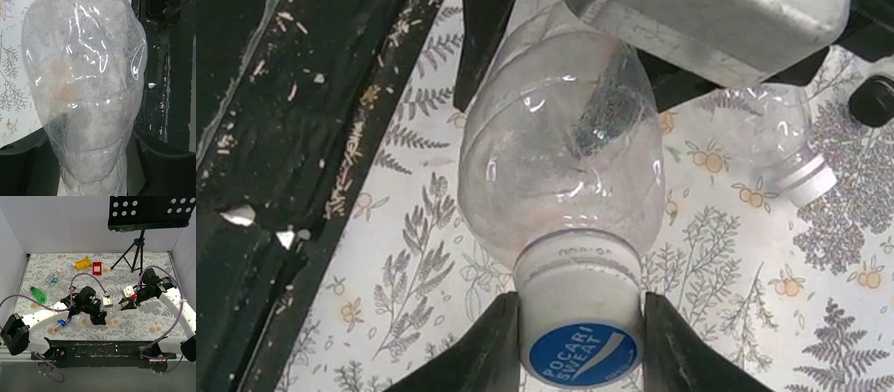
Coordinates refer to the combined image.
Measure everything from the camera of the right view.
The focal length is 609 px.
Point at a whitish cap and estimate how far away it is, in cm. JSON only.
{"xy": [809, 181], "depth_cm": 35.4}
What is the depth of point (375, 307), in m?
0.339
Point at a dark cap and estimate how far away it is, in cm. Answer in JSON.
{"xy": [877, 100], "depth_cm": 38.6}
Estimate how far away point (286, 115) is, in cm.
35.2
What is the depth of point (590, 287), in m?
0.133
